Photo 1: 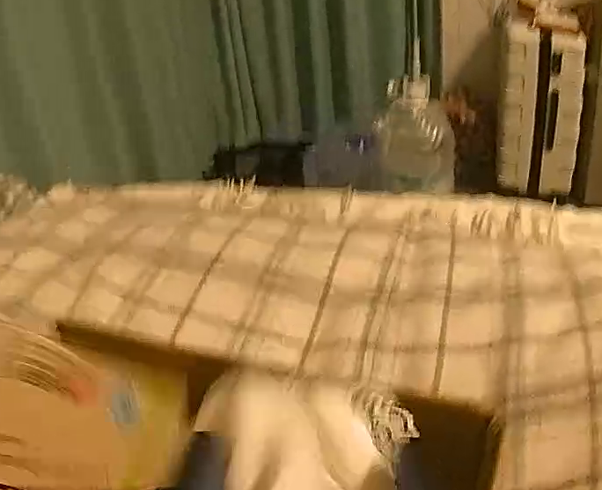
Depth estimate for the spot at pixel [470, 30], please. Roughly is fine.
That's 1932 mm.
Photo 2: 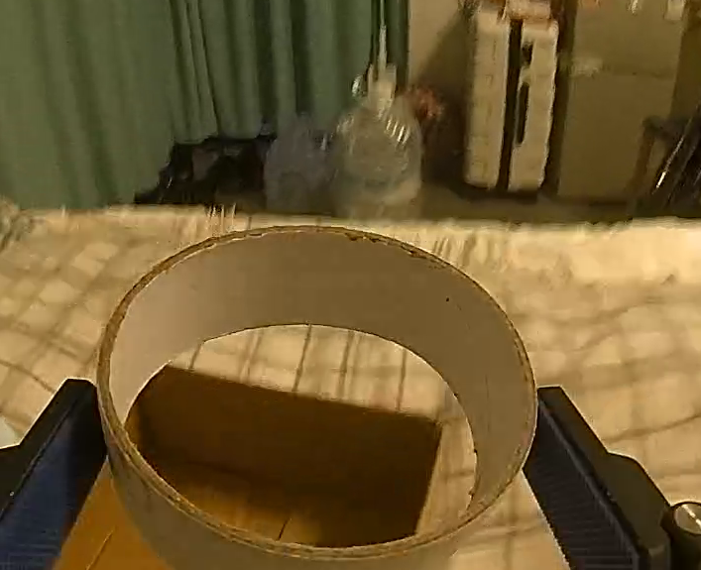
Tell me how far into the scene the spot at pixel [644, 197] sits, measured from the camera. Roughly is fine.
1432 mm.
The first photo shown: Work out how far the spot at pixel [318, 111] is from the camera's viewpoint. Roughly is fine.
Its depth is about 2279 mm.
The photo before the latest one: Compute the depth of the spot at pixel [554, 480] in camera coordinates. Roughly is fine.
229 mm or so.
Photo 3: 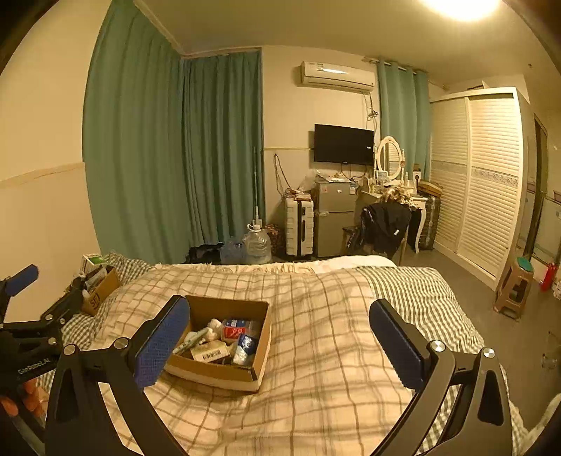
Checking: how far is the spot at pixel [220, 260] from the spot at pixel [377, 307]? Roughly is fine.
The distance is about 2219 mm.
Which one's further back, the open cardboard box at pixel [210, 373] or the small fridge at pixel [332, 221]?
The small fridge is further.
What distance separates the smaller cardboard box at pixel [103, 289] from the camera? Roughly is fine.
Somewhere near 564 mm.
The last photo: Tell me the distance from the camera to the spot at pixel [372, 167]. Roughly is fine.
The depth is 2322 mm.
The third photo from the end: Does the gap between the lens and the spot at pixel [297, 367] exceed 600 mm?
No
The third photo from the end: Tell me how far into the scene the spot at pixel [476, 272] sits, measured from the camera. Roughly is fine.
That's 379 mm.
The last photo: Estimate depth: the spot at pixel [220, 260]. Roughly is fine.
Around 2196 mm.
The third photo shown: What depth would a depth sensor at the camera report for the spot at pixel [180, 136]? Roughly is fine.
I'd estimate 2068 mm.
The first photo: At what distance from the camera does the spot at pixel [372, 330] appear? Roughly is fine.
Estimated at 348 mm.
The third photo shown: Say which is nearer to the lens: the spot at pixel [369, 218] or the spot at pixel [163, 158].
The spot at pixel [369, 218], it seems.
